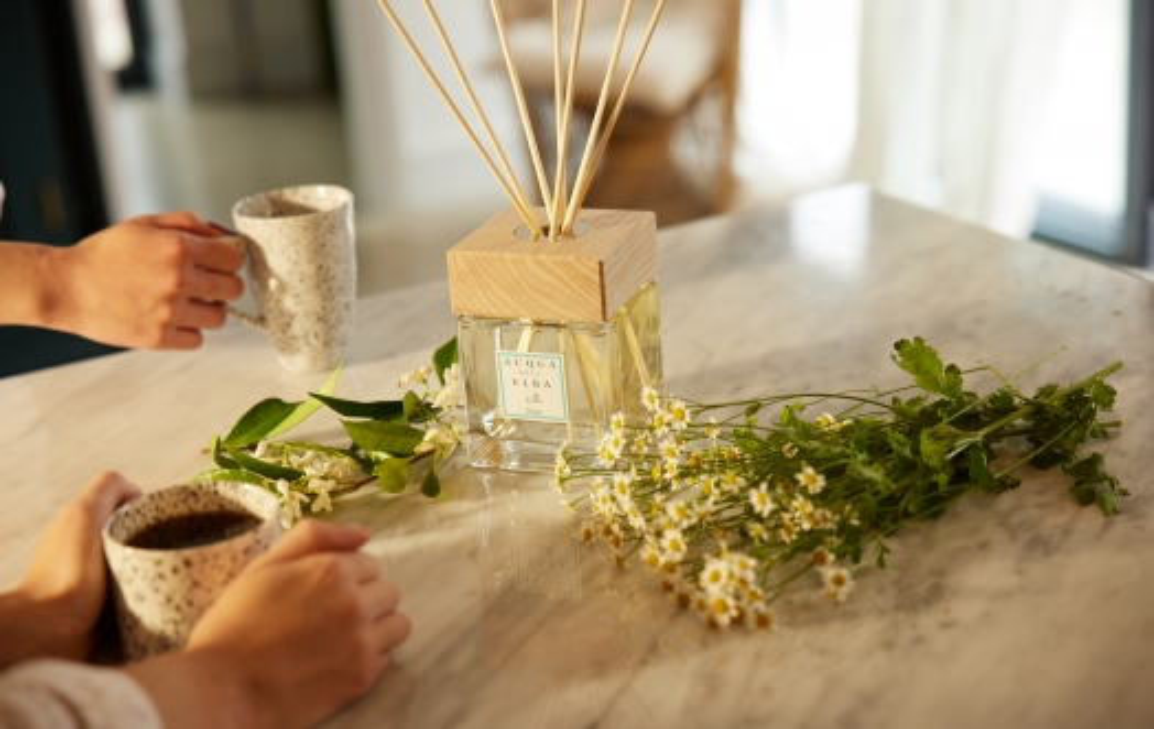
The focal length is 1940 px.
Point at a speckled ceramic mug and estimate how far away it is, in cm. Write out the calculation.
Position in the image: (300, 271)
Endpoints: (291, 188), (311, 371)
Apparent size = sqrt((311 - 291)**2 + (371 - 188)**2) = 184 px
Real size ~ 11.9 cm
Depth = focal length * real size / apparent size = 1940 * 11.9 / 184 = 125.5 cm
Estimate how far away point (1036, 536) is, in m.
1.030
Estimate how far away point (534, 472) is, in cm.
113.0
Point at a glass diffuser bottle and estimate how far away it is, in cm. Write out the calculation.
Position in the image: (553, 333)
Endpoints: (507, 470), (597, 210)
Apparent size = sqrt((597 - 507)**2 + (470 - 210)**2) = 275 px
Real size ~ 15.4 cm
Depth = focal length * real size / apparent size = 1940 * 15.4 / 275 = 108.6 cm
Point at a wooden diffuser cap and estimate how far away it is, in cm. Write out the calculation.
Position in the image: (553, 269)
Endpoints: (450, 283), (655, 254)
Apparent size = sqrt((655 - 450)**2 + (283 - 254)**2) = 207 px
Real size ~ 11.4 cm
Depth = focal length * real size / apparent size = 1940 * 11.4 / 207 = 106.8 cm
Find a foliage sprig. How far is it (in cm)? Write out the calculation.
Position in the image: (820, 474)
Endpoints: (582, 527), (1115, 421)
Apparent size = sqrt((1115 - 582)**2 + (527 - 421)**2) = 543 px
Real size ~ 29.2 cm
Depth = focal length * real size / apparent size = 1940 * 29.2 / 543 = 104.3 cm
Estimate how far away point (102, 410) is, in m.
1.251
